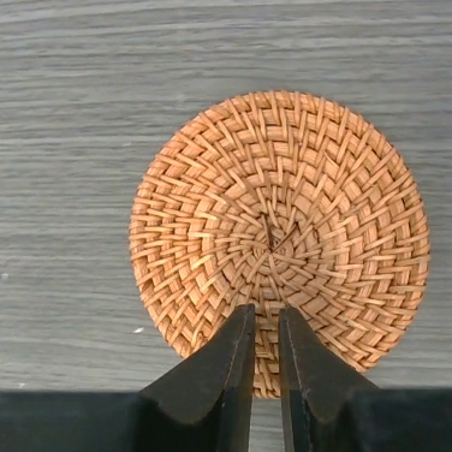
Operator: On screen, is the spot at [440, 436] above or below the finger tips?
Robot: below
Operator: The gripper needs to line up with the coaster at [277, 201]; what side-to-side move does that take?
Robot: 0.004m right
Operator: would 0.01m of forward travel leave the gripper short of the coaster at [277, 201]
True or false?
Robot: true
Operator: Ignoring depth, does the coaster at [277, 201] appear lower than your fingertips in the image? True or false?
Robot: false
